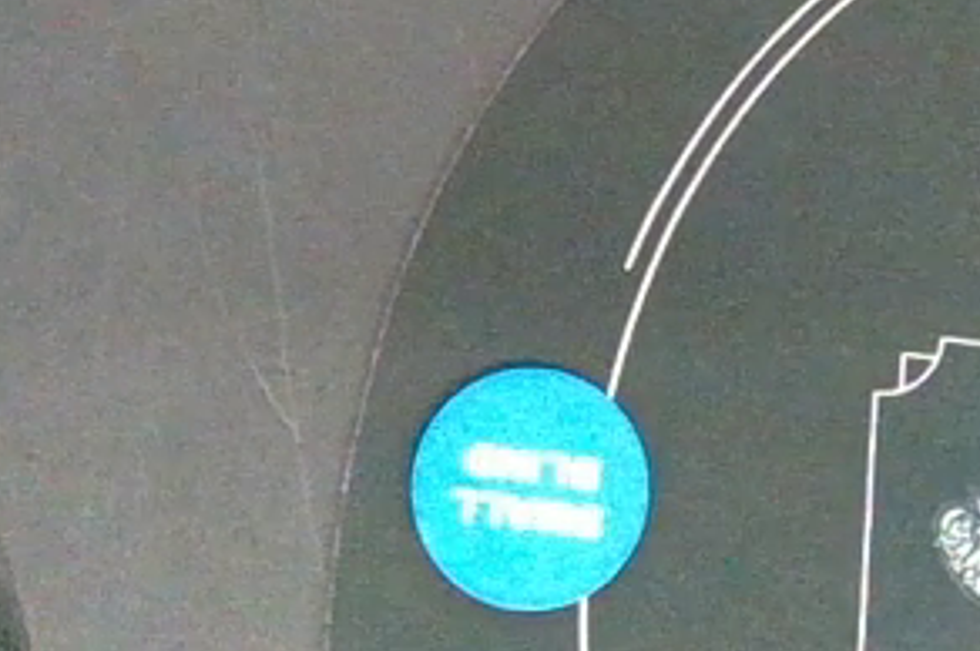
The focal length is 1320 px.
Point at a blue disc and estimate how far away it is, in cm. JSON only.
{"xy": [528, 488], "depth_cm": 27.0}
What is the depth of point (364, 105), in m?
0.303
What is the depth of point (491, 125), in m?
0.301
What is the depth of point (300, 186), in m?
0.295
